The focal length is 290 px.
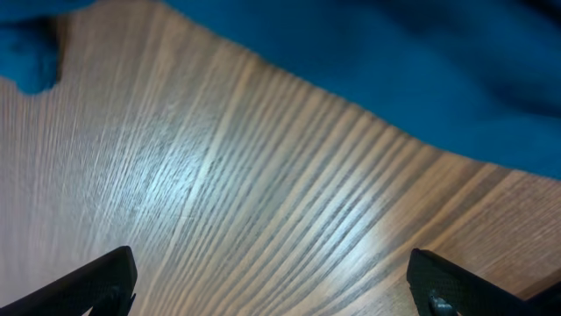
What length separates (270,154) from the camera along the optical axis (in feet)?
0.50

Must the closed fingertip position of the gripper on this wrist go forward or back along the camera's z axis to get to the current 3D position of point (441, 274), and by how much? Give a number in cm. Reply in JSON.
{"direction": "back", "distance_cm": 1.7}

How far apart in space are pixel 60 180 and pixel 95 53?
93 mm

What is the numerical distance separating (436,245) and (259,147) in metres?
0.12

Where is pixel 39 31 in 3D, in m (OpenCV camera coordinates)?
(-0.104, -0.055, 0.123)

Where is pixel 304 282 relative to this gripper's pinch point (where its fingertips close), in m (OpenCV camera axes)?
(0.019, 0.053, 0.106)

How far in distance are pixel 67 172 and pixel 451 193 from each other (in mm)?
227

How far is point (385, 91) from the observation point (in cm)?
12.0

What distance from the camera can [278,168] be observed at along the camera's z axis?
0.515ft

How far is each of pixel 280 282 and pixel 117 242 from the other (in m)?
0.12

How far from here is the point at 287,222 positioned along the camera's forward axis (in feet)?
0.57

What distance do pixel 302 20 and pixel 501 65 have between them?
8.0 cm

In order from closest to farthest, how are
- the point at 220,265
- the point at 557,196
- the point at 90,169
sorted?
the point at 557,196 < the point at 90,169 < the point at 220,265

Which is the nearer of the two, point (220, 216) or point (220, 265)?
point (220, 216)

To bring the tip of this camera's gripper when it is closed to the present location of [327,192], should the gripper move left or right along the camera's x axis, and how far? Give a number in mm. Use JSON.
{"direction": "right", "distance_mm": 28}

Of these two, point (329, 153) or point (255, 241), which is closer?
point (329, 153)

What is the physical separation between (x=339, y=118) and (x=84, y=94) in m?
0.13

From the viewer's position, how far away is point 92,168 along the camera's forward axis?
17.2 centimetres

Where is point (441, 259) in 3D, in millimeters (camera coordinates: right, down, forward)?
(47, 29, 81)

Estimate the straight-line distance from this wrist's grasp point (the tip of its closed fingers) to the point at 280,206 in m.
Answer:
0.07

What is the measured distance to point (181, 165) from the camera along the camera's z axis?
163mm

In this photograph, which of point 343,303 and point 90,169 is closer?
point 90,169

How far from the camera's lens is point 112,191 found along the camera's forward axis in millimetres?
179

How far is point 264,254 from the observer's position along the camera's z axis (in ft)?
0.63

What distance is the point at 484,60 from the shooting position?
0.358ft

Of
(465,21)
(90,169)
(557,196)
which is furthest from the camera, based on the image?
(90,169)

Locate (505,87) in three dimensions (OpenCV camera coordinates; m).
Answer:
(0.089, -0.027, 0.110)
